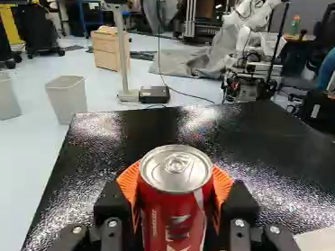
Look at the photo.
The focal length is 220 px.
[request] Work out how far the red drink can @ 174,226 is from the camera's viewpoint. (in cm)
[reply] 15.4 centimetres
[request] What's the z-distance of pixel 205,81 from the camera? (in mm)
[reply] 3189 millimetres
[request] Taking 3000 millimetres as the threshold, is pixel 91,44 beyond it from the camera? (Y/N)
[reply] Y
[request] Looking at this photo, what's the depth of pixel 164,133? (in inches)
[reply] 16.1 inches
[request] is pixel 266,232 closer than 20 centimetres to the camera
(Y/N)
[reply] Y
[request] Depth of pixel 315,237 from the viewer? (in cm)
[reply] 21.6 centimetres
